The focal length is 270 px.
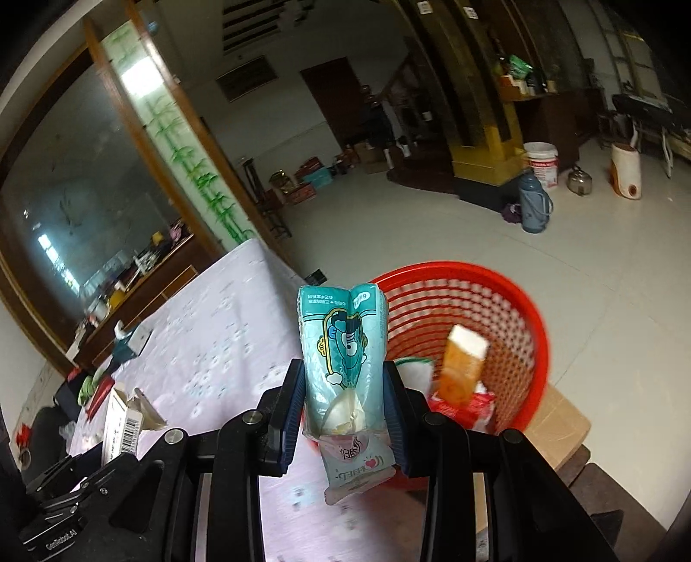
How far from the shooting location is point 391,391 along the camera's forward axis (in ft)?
0.318

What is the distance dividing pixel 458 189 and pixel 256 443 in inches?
89.46

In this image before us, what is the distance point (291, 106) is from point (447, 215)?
3657 millimetres

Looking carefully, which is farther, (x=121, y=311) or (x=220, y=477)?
(x=121, y=311)

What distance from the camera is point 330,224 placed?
2.696 meters

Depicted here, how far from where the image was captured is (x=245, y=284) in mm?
528

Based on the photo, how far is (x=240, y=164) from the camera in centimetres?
382.1

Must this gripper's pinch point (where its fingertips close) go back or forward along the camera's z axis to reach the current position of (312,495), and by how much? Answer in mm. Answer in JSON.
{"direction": "forward", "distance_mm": 29}

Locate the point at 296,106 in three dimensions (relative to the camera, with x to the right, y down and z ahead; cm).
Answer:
(-76.9, -333.3, 370.3)

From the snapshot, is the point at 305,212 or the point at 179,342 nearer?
the point at 179,342

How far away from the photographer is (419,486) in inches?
4.87

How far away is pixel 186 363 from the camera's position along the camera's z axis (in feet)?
1.350

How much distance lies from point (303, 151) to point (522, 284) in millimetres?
4240

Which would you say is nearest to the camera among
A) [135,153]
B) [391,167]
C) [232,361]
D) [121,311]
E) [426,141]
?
[232,361]

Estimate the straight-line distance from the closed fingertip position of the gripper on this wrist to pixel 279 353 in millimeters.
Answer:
196

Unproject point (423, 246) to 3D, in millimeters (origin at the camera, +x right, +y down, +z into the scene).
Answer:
(562, -347, 1705)

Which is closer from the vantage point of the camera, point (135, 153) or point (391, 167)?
point (135, 153)

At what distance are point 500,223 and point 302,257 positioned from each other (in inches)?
66.54

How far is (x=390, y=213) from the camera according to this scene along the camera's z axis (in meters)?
2.296

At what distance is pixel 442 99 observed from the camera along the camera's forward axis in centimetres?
133.7

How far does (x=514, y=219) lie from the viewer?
1.444 m

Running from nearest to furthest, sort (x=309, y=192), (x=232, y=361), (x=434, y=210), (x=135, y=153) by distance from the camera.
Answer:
(x=232, y=361), (x=135, y=153), (x=434, y=210), (x=309, y=192)

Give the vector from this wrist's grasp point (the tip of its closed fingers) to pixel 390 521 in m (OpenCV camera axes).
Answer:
(0.033, 0.115, 0.002)

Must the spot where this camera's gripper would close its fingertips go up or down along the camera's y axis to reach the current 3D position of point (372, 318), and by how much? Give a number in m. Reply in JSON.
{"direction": "up", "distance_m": 0.027}

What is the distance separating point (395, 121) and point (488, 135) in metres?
1.684

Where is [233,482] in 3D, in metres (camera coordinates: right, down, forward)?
(-0.026, 0.045, 0.050)

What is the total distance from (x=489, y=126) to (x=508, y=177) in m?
0.414
